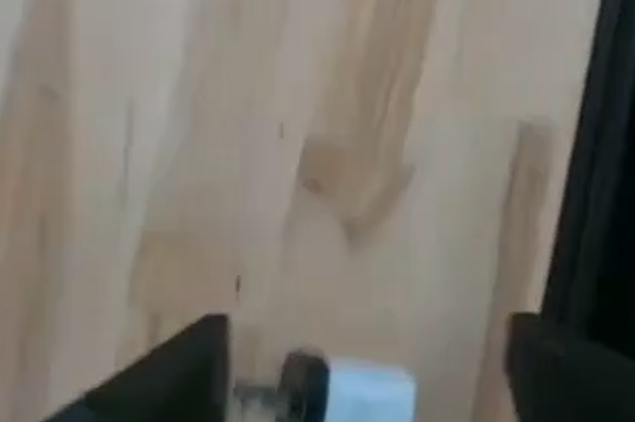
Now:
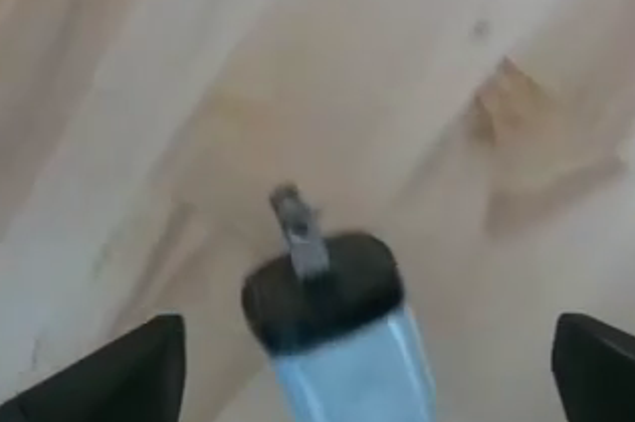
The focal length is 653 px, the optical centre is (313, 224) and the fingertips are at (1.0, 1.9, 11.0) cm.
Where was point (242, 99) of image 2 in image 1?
[163, 232]
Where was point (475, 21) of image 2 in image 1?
[277, 127]
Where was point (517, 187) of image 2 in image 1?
[355, 212]
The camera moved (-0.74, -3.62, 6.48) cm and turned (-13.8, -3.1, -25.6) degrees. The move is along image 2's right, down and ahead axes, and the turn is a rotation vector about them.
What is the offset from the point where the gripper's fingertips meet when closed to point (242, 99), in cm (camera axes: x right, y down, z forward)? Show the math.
Match in image 1: (163, 232)
Lens distortion: small
Without the rotation = (163, 232) rotated by (13.8, 3.1, 25.6) degrees = (241, 17)
Shift in y = 17 - 99 = -82 px
Pixels from centre = 17 - 224 = -207 px
Depth = (focal length * move down - pixels from centre * move ahead) / shift = (653 * (-3.62) - (-207) * 6.48) / (-82) = (-2363.86 - (-1341.36)) / (-82) = -1022.5 / (-82) = 12.5 cm
Right of the camera = (x - centre x) * depth / focal length = (242 - 313) * 12.5 / 653 = -1.4 cm
Down from the camera = (y - centre y) * depth / focal length = (99 - 224) * 12.5 / 653 = -2.4 cm
Offset = (right, down, depth) - fingertips = (-1.4, -2.4, 12.5) - (1.0, 1.9, 11.0) = (-2.4, -4.3, 1.5) cm
Is that point where the fingertips would close? no
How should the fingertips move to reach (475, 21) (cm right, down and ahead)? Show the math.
Match in image 1: (277, 127)
Lens distortion: small
Without the rotation = (277, 127) rotated by (13.8, 3.1, 25.6) degrees = (395, -36)
Shift in x = 395 - 475 = -80 px
Pixels from centre = 395 - 313 = 82 px
Depth = (focal length * move right - pixels from centre * move ahead) / shift = (653 * (-0.74) - 82 * 6.48) / (-80) = (-483.22 - 531.36) / (-80) = -1014.58 / (-80) = 12.7 cm
Right of the camera = (x - centre x) * depth / focal length = (475 - 313) * 12.7 / 653 = 3.2 cm
Down from the camera = (y - centre y) * depth / focal length = (21 - 224) * 12.7 / 653 = -3.9 cm
Offset = (right, down, depth) - fingertips = (3.2, -3.9, 12.7) - (1.0, 1.9, 11.0) = (2.2, -5.8, 1.7) cm
Is that point where the fingertips would close? no
